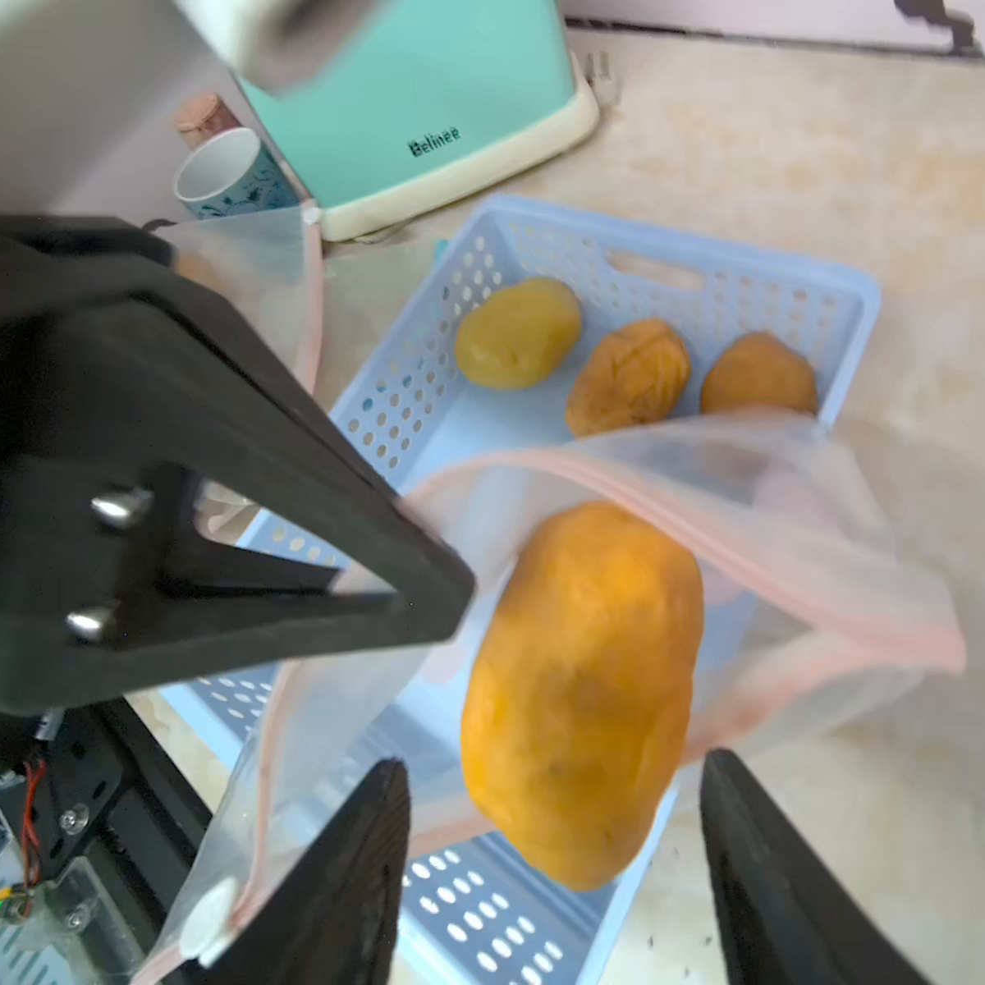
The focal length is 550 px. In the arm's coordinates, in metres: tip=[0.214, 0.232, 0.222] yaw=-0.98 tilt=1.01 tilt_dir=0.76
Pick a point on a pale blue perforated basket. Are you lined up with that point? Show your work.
Pale blue perforated basket: pixel (489, 925)
Going straight down, the gripper lands at: (589, 793)
Error right in the image: about -0.069 m
Error up in the image: about -0.040 m
Image right, in the arm's axes = (cos(yaw), sin(yaw)) = (cos(-0.98), sin(-0.98)) = (0.557, -0.830)
Image up, in the arm's axes = (-sin(yaw), cos(yaw)) = (0.830, 0.557)
Move = error right * image right + error up * image up = -0.069 * (0.557, -0.830) + (-0.040) * (0.830, 0.557) = (-0.072, 0.035) m
Target = tip + move = (0.214, 0.232) + (-0.072, 0.035) = (0.142, 0.267) m
Distance to move = sqrt((-0.072)^2 + 0.035^2) = 0.080 m
Lined up (within 0.02 m)? 0.080 >= 0.02, so no
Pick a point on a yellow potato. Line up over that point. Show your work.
Yellow potato: pixel (517, 336)
Going straight down, the gripper lands at: (589, 793)
Error right in the image: about -0.069 m
Error up in the image: about 0.250 m
Image right, in the arm's axes = (cos(yaw), sin(yaw)) = (cos(-0.98), sin(-0.98)) = (0.557, -0.830)
Image up, in the arm's axes = (-sin(yaw), cos(yaw)) = (0.830, 0.557)
Move = error right * image right + error up * image up = -0.069 * (0.557, -0.830) + 0.250 * (0.830, 0.557) = (0.169, 0.197) m
Target = tip + move = (0.214, 0.232) + (0.169, 0.197) = (0.383, 0.429) m
Distance to move = sqrt(0.169^2 + 0.197^2) = 0.260 m
Lined up to begin with (within 0.02 m)? 0.260 >= 0.02, so no
